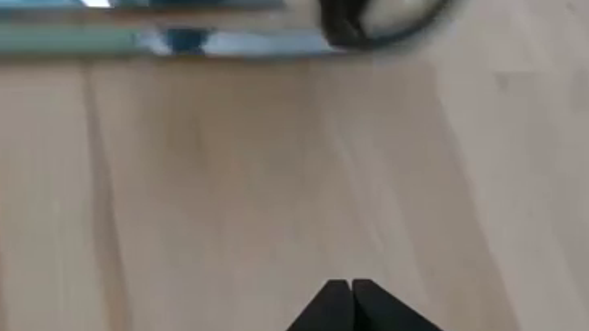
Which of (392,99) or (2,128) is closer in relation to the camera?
(2,128)

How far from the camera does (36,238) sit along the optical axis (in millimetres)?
220

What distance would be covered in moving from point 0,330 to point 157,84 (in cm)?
13.1

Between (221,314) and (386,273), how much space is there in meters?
0.084

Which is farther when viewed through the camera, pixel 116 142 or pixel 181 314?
pixel 116 142

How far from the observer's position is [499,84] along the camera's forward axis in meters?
0.326

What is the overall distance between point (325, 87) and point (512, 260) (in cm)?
13.8

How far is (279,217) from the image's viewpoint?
0.830 ft

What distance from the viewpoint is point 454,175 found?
290 mm

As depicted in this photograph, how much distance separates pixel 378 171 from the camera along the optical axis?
0.278 metres

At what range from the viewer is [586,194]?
0.310 metres

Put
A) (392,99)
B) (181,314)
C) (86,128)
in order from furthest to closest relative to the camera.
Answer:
(392,99), (86,128), (181,314)

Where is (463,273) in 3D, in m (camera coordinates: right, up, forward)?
(0.088, -0.056, 0.267)

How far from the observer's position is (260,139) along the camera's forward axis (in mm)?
267

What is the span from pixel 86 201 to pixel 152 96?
62 millimetres

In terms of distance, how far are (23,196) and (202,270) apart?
0.273ft

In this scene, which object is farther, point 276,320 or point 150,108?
point 150,108

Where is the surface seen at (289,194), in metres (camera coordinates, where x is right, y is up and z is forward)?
(-0.002, -0.015, 0.259)

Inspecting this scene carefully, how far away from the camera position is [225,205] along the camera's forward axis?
9.76 inches

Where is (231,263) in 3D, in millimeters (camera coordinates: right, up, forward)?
(-29, -45, 238)

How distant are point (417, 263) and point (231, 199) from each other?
0.099 meters

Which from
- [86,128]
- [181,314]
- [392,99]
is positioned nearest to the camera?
[181,314]

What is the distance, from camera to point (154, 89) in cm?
26.3
